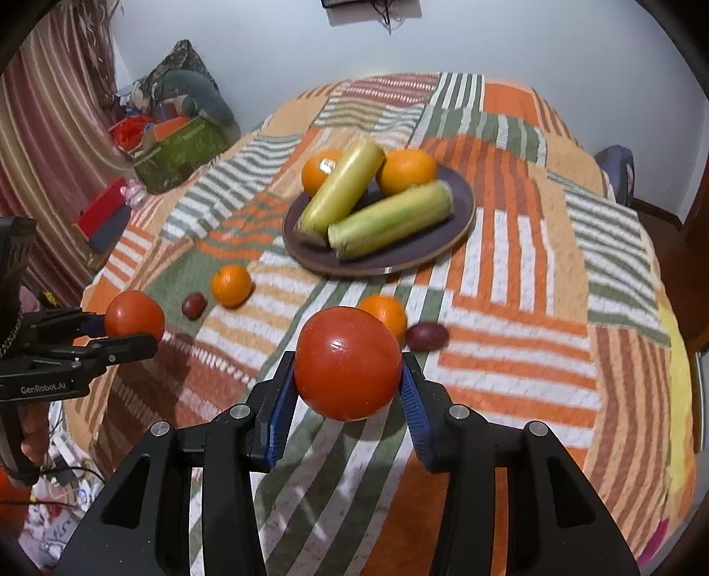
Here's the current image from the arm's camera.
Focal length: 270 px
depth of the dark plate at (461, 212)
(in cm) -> About 22.6cm.
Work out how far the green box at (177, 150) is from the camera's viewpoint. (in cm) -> About 111.7cm.
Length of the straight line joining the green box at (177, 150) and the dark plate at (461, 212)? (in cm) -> About 152.1cm.
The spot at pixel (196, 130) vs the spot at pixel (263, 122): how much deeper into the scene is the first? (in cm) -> About 69.5cm.
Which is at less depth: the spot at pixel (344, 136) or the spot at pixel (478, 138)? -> The spot at pixel (478, 138).
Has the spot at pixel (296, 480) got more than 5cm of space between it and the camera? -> Yep.
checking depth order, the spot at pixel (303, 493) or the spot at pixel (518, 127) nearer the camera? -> The spot at pixel (303, 493).
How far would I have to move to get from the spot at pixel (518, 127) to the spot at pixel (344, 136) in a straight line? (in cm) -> About 29.6cm.
